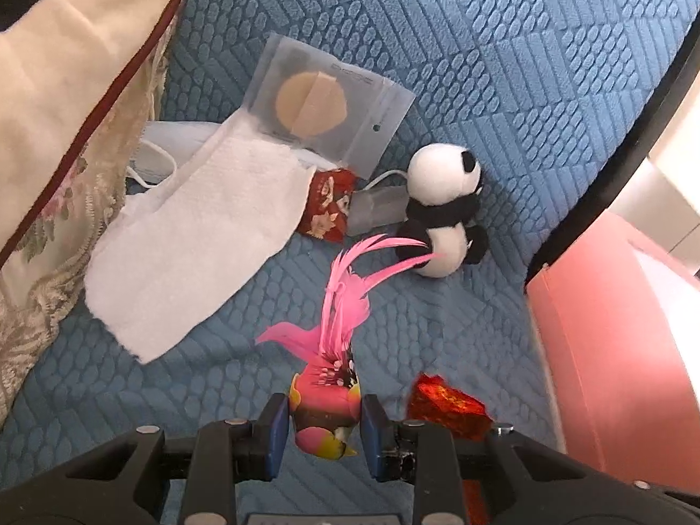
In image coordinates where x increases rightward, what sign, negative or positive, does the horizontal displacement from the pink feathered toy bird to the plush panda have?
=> positive
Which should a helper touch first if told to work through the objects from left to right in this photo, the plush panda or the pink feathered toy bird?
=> the pink feathered toy bird
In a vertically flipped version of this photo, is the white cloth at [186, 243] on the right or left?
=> left
